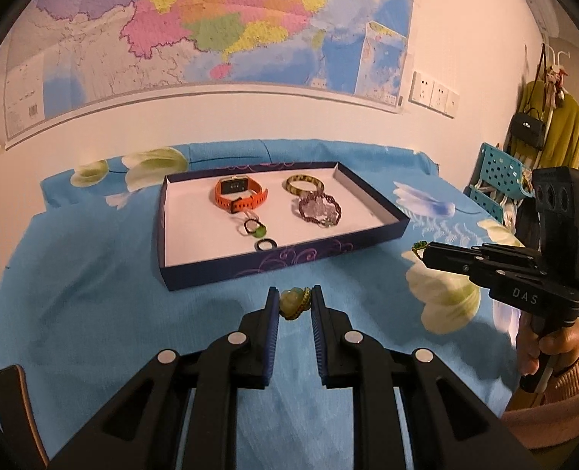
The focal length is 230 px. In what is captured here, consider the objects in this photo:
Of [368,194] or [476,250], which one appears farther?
[368,194]

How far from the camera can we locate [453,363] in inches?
6.01

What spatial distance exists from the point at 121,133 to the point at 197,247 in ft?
0.920

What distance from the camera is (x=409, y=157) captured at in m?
0.558

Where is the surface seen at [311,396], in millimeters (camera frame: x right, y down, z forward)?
(15, 115, 135)

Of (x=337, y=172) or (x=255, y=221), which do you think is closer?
(x=255, y=221)

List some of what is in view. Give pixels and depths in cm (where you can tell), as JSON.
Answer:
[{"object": "jewelry tray", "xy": [253, 264], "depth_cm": 20.9}, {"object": "pale green pendant", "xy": [293, 301], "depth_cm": 11.4}, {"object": "orange watch", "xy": [240, 196]}, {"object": "blue floral cloth", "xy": [102, 293], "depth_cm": 16.5}]

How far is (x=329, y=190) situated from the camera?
373mm

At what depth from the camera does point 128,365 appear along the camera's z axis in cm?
12.4

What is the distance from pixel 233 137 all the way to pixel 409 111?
0.451 m

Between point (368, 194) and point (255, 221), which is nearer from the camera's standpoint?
point (255, 221)

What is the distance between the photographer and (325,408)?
128 millimetres

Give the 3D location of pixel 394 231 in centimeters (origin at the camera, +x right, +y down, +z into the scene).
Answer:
(13.5, -0.4, 27.7)

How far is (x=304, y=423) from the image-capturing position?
0.118 metres

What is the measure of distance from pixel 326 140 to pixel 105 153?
0.448m

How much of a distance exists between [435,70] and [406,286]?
609 millimetres

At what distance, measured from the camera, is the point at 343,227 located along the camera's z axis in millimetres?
298

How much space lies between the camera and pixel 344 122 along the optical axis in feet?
1.495
